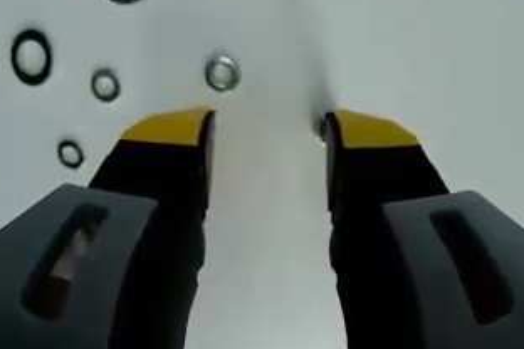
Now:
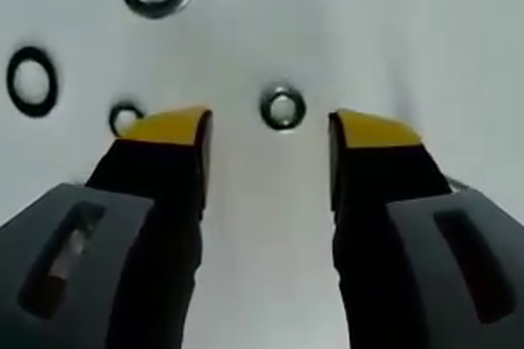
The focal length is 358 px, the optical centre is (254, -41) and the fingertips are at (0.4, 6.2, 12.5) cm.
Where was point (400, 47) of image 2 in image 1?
[320, 31]
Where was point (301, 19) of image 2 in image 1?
[237, 6]
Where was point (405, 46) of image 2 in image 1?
[324, 30]
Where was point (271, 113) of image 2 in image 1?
[212, 78]
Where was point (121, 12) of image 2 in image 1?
out of view
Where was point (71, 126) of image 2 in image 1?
[62, 91]
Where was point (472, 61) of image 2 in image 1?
[389, 46]
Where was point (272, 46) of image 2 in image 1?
[216, 27]
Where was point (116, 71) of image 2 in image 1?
[97, 46]
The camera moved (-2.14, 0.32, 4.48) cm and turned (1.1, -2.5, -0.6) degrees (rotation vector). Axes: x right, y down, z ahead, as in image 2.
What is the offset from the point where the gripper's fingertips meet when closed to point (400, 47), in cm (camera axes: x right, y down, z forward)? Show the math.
Same point in image 1: (320, 31)
Lens distortion: too large to triangulate
Depth ≈ 14.5 cm
Right of the camera ≈ 6.4 cm
Down from the camera ≈ 3.9 cm
From the fingertips = (right, down, depth) − fingertips = (6.4, 3.9, 14.5) − (0.4, 6.2, 12.5) = (6.0, -2.3, 2.0) cm
Would closing now pinch that exact spot? no
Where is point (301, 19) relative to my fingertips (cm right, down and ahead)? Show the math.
Same point in image 1: (237, 6)
Lens distortion: small
Without the rotation = (237, 6) rotated by (-1.1, 2.5, 0.6) degrees = (252, 13)
Shift in x = 252 − 301 = -49 px
Pixels from centre = 252 − 254 = -2 px
Depth = (focal length × move right − pixels from centre × move ahead) ÷ shift = (358 × (-2.14) − (-2) × 4.48) ÷ (-49) = (-766.12 − (-8.96)) ÷ (-49) = -757.16 ÷ (-49) = 15.5 cm
Right of the camera = (x − centre x) × depth ÷ focal length = (301 − 254) × 15.5 ÷ 358 = 2.0 cm
Down from the camera = (y − centre y) × depth ÷ focal length = (19 − (-41)) × 15.5 ÷ 358 = 2.6 cm
From the fingertips = (right, down, depth) − fingertips = (2.0, 2.6, 15.5) − (0.4, 6.2, 12.5) = (1.6, -3.6, 3.0) cm
Would closing now pinch that exact spot? no
